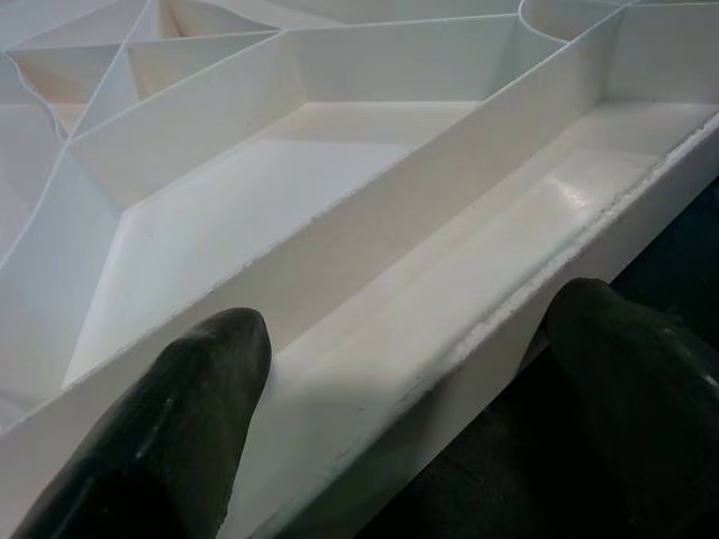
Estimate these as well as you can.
- Tell me the distance from the viewpoint to pixel (6, 331).
- Approximately 12.4 cm.
- Which is farther away in this picture, pixel (231, 411) or pixel (471, 244)?
- Pixel (471, 244).
- Which of pixel (316, 368) and pixel (203, 87) is at the front, depth-wise?
- Pixel (316, 368).
- From this vantage point, how far off is pixel (409, 202)?
- Approximately 12.3 cm.
- Looking at this photo, what's the depth of pixel (586, 304)?
- Approximately 8.5 cm.
- What distance is there between pixel (316, 368) and pixel (203, 87)?
- Approximately 15.4 cm.
